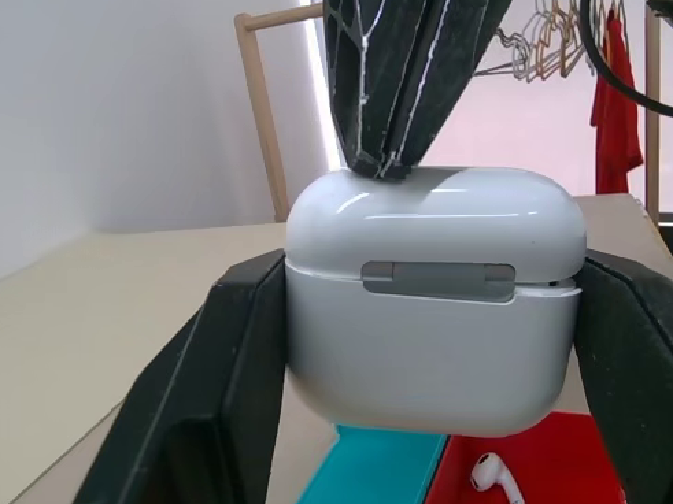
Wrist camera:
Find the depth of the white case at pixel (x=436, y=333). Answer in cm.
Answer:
Approx. 8.5 cm.
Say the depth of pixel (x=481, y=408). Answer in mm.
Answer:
Approx. 89 mm.
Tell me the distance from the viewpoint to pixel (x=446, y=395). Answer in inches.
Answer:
Approx. 3.5 in.
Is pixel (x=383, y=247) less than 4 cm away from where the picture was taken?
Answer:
No.
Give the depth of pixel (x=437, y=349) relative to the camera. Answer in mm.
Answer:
Approx. 86 mm.
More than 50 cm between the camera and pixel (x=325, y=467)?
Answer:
No.
